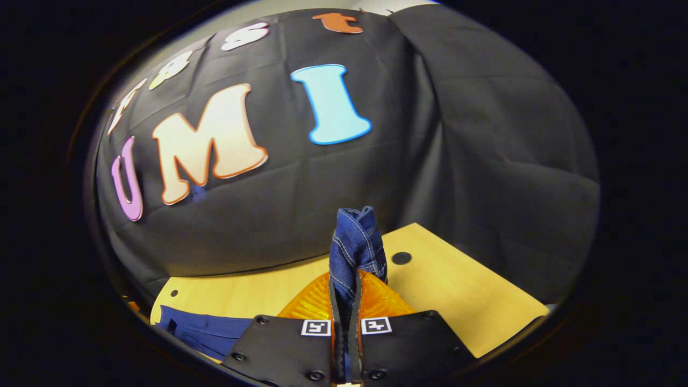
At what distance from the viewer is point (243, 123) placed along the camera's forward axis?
0.359 meters

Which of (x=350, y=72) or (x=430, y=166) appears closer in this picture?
(x=350, y=72)

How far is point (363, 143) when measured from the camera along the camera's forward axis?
1.546 feet

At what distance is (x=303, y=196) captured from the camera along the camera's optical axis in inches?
18.60

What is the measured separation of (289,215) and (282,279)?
20.8 cm

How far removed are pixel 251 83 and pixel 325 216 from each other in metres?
0.522

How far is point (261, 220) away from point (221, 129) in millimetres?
321

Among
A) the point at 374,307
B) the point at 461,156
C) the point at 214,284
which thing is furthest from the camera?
the point at 461,156

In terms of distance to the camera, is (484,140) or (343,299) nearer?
(343,299)

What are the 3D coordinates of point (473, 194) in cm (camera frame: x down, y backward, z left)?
(-1.5, -51.9, -49.0)

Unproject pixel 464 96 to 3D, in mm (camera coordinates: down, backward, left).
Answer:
(-387, -370, -403)

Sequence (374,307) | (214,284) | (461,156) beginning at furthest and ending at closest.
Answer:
(461,156)
(214,284)
(374,307)

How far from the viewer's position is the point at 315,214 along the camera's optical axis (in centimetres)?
49.9

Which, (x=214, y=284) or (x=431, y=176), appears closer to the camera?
(x=214, y=284)

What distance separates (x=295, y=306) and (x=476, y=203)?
0.696 m

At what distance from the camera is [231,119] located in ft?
1.129

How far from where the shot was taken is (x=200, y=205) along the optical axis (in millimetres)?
378

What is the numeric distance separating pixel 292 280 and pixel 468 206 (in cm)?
67.8

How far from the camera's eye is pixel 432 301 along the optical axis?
0.223 metres

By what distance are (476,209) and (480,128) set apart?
0.344m

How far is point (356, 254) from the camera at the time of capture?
13.5cm

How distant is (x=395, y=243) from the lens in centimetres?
44.2

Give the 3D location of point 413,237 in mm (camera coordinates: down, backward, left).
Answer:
(128, -451, -196)
